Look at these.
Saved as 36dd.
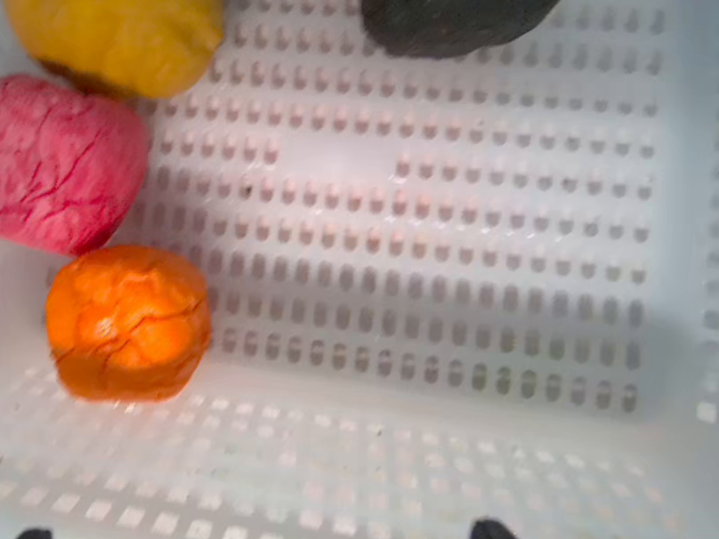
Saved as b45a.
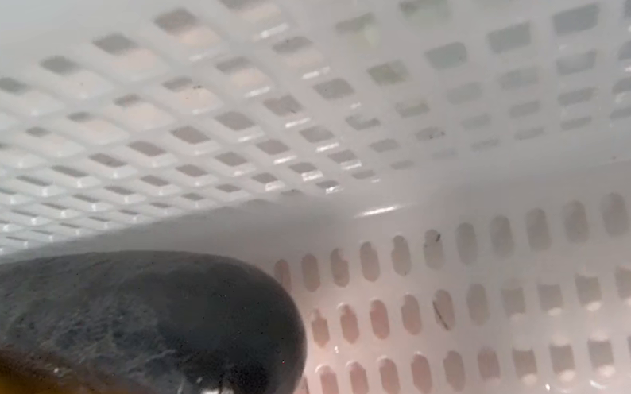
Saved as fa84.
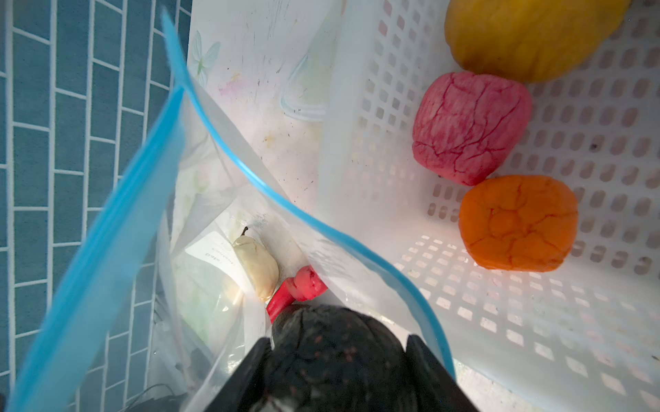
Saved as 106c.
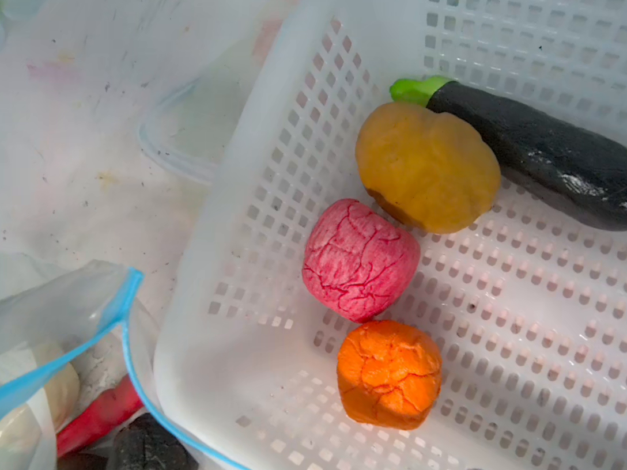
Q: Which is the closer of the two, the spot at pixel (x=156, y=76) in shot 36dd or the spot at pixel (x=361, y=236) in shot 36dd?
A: spot at pixel (x=156, y=76) in shot 36dd
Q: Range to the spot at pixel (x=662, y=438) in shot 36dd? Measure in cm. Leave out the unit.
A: 26.8
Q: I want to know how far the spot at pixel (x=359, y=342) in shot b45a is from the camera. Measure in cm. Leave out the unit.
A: 16.0
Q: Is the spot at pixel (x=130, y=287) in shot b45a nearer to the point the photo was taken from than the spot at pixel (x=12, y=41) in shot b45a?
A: nope
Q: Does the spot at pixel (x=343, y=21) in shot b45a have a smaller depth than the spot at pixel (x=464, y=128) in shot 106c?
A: yep
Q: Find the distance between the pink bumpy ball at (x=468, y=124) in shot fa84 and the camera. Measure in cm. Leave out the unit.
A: 13.4
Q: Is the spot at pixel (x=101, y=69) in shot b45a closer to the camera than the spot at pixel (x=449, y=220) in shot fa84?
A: yep
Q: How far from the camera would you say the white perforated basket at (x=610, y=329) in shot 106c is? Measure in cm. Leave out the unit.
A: 22.5
